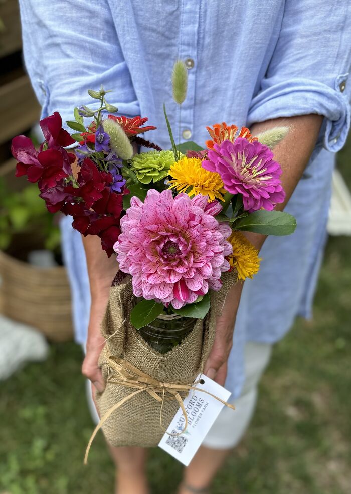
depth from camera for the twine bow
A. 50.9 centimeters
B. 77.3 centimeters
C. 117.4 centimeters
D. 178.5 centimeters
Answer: B.
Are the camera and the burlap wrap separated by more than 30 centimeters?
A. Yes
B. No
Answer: A.
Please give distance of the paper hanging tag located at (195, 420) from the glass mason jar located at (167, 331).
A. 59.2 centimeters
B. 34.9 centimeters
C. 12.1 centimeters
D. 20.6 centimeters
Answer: C.
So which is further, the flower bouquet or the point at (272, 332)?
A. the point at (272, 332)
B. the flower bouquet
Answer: A.
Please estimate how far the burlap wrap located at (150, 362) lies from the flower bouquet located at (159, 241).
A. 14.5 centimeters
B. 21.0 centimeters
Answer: A.
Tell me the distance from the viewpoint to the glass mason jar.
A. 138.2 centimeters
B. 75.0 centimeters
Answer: B.
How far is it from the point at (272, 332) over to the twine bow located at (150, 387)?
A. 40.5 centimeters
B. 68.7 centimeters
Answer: A.
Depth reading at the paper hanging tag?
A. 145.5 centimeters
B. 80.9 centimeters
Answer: B.
